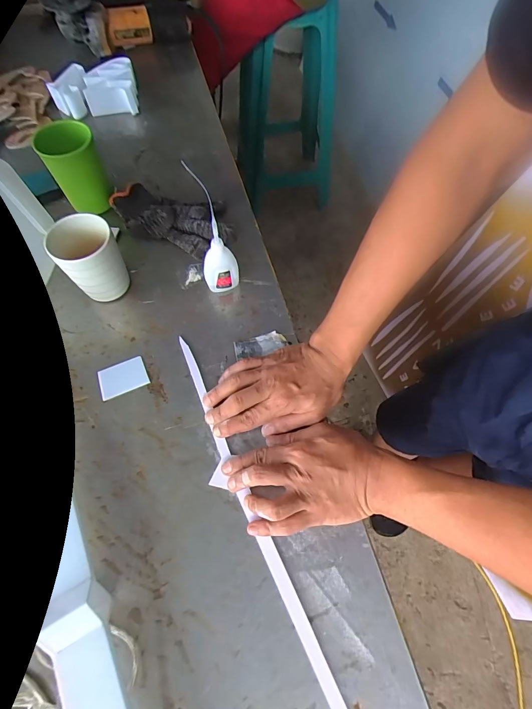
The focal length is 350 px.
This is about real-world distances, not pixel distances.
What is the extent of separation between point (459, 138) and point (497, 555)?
31.2 cm

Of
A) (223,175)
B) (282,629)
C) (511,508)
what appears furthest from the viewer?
(223,175)

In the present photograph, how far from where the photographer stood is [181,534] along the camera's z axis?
1.167ft

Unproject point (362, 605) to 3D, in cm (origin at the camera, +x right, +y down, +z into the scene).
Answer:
(9.0, 23.4, 32.9)

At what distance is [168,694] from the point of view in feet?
0.99

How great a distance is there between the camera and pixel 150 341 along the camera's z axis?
45.4 centimetres

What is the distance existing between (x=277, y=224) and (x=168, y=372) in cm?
128.7

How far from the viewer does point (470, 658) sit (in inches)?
36.35

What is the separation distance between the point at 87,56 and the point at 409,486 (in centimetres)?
106.4

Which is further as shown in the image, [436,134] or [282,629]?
[282,629]

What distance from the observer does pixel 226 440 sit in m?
0.40

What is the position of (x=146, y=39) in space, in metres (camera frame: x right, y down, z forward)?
(-0.268, -0.705, 0.790)

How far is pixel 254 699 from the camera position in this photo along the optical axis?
300 millimetres

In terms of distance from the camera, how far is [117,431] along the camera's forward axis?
15.84 inches

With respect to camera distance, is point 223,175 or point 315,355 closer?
point 315,355

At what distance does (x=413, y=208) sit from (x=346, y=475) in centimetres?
25.1

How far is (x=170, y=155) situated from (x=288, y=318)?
38.1 centimetres

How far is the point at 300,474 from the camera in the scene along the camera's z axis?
1.113ft

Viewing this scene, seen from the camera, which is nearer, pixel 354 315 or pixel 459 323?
pixel 354 315

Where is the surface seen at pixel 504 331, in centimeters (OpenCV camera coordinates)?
(33.6, -3.3, 49.8)

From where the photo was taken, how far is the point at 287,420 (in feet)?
1.27

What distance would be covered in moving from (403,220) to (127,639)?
44.9 cm

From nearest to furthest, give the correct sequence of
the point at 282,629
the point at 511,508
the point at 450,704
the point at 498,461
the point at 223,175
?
the point at 511,508 < the point at 282,629 < the point at 498,461 < the point at 223,175 < the point at 450,704
